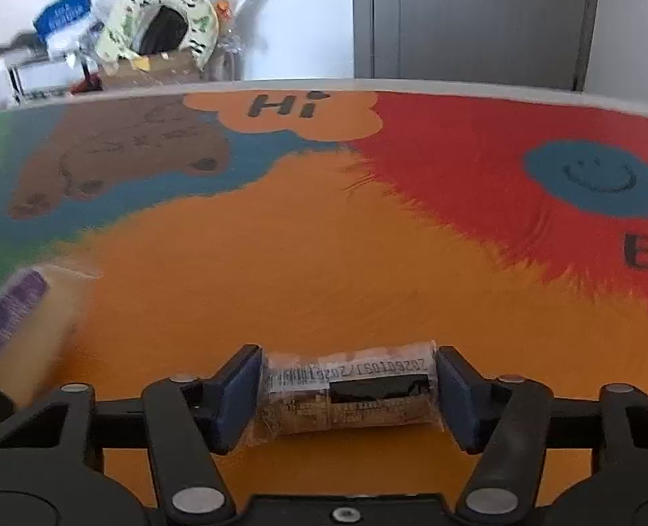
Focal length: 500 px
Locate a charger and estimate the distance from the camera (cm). No charger visible
Any small brown snack in view? Yes or no? Yes
